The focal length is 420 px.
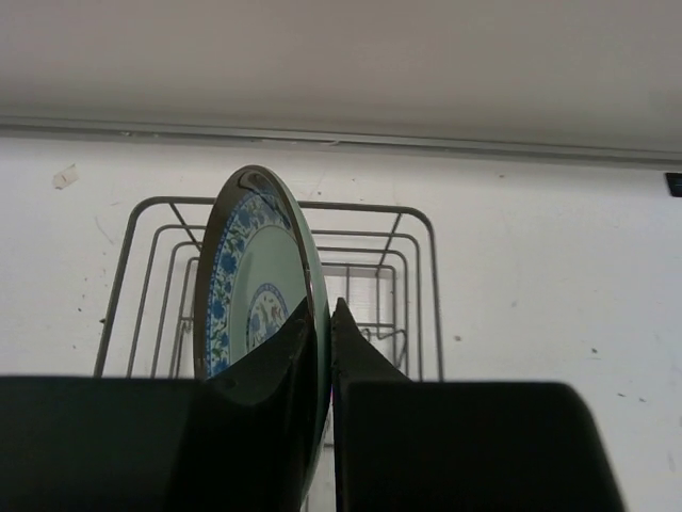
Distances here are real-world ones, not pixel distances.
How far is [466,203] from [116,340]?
40.3 centimetres

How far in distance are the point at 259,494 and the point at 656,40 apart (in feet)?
1.621

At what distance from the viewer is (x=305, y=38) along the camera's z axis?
1.263ft

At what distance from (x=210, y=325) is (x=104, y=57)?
0.342 metres

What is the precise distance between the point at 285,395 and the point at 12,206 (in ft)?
1.744

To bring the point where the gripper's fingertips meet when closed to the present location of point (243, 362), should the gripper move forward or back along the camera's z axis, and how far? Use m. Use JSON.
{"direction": "back", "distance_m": 0.059}

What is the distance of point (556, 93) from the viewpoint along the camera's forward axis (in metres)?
0.441

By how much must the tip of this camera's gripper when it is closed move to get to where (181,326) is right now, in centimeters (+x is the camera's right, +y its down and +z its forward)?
(-15.5, 4.8, 27.0)

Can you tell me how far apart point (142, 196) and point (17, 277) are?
0.491 ft

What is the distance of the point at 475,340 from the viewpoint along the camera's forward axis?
42.9cm

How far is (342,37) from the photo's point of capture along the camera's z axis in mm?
383

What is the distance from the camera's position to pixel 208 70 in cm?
42.3

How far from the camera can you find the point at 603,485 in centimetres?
3.0

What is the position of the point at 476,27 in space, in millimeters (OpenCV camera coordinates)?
(121, -210, 369)

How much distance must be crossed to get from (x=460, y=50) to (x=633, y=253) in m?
0.301

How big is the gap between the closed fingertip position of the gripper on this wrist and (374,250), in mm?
297

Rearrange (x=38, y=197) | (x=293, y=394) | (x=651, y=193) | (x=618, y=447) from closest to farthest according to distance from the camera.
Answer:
(x=293, y=394)
(x=618, y=447)
(x=38, y=197)
(x=651, y=193)

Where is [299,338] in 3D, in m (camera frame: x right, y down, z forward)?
(-0.010, 0.019, 0.105)

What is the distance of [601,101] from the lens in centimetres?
45.0

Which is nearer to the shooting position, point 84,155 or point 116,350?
point 116,350

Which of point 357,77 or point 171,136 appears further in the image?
point 171,136

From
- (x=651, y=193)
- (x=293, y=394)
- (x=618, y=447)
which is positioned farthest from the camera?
(x=651, y=193)

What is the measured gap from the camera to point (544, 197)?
19.28 inches

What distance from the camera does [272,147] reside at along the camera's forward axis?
0.499 m

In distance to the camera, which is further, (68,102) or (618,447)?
(68,102)

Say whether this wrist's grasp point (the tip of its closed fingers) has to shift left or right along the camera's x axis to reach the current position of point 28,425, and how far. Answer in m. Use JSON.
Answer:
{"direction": "left", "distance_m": 0.018}

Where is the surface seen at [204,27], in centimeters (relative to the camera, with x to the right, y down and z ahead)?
(-12.5, -21.3, 37.5)
